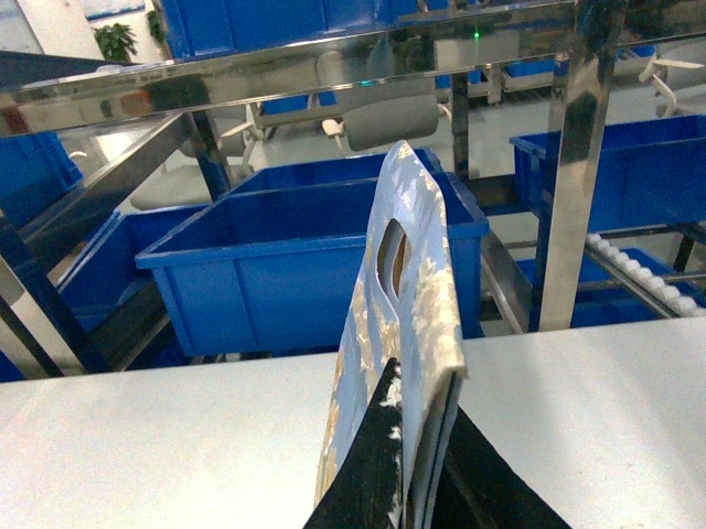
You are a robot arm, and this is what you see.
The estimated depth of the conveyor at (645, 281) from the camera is twenty-seven inches.
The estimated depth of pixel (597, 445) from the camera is sixteen inches.
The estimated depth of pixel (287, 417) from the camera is nineteen inches.
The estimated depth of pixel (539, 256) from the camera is nineteen inches.
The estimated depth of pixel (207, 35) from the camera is twenty-five inches.
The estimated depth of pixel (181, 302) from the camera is twenty-five inches.
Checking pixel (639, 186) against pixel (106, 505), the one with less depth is pixel (106, 505).
